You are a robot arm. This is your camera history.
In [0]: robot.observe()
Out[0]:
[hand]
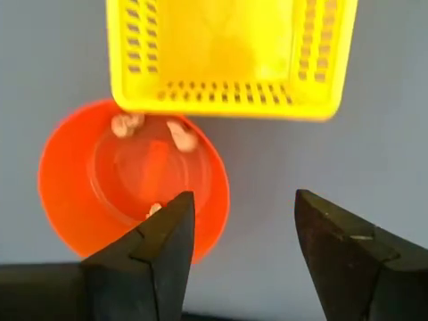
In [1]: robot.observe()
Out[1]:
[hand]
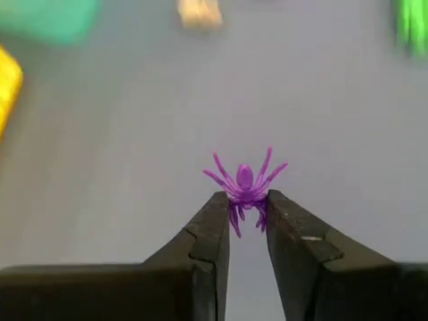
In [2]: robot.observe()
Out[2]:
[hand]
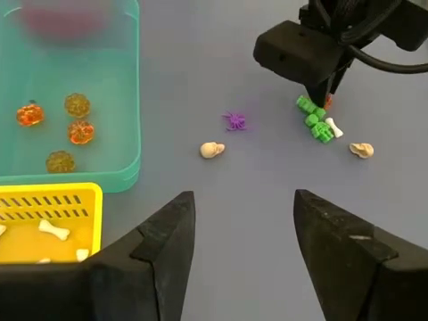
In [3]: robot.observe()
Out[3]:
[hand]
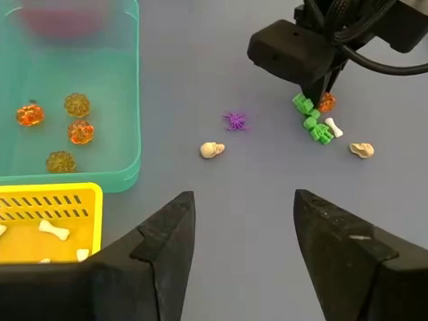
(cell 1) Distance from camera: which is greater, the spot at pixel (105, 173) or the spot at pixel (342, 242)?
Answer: the spot at pixel (105, 173)
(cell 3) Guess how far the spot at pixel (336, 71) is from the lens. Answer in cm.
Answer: around 31.5 centimeters
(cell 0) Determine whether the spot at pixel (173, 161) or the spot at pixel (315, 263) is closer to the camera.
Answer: the spot at pixel (315, 263)
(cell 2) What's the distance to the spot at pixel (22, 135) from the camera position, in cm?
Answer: around 27.4 centimeters
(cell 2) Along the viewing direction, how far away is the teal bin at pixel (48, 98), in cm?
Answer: around 29.5 centimeters
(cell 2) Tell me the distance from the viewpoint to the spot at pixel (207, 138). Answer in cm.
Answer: around 30.1 centimeters
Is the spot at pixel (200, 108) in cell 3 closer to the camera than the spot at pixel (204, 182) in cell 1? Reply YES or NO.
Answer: NO
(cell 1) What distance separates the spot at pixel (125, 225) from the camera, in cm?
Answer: around 17.3 centimeters
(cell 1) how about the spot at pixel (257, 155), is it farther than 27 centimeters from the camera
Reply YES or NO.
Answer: NO
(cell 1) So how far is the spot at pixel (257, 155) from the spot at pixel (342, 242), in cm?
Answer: around 10.4 centimeters
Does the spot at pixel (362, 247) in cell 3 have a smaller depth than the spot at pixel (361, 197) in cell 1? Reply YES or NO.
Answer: YES
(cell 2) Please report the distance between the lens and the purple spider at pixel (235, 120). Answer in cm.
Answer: around 30.9 centimeters
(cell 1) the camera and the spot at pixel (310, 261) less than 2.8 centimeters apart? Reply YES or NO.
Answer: NO
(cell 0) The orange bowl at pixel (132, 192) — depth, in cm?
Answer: around 22.2 centimeters
